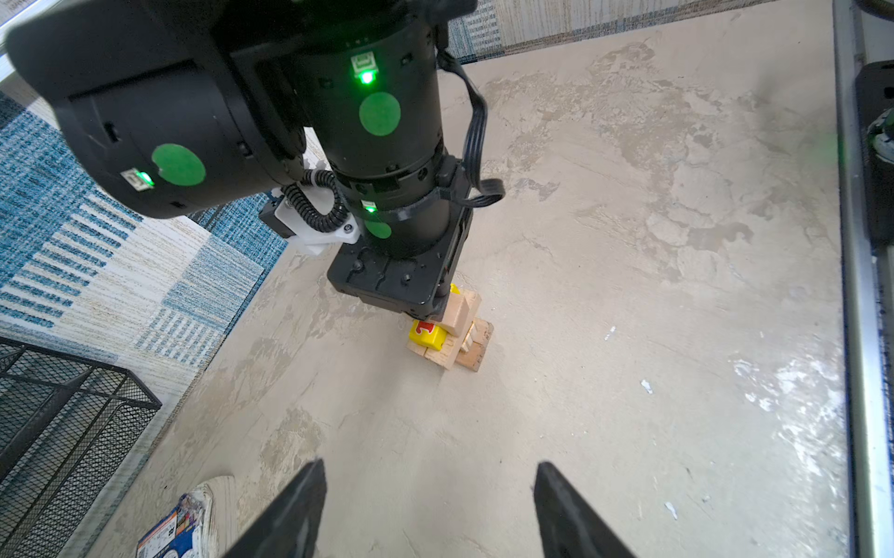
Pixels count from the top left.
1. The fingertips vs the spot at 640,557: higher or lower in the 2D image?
higher
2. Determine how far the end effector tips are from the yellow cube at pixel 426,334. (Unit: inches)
approx 7.7 in
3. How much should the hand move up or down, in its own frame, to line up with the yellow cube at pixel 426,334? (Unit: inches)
3.6 in down
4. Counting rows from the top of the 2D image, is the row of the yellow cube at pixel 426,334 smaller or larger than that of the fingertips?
smaller
